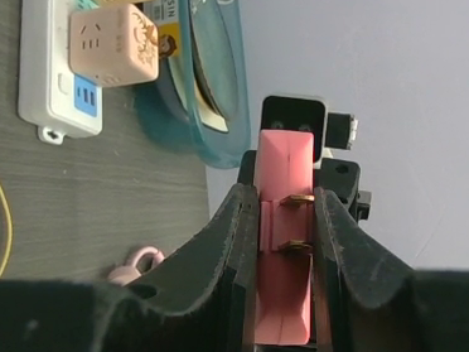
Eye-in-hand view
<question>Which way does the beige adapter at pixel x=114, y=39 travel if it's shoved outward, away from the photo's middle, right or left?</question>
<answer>Left.</answer>
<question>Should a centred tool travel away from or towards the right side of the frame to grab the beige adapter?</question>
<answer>Away from.</answer>
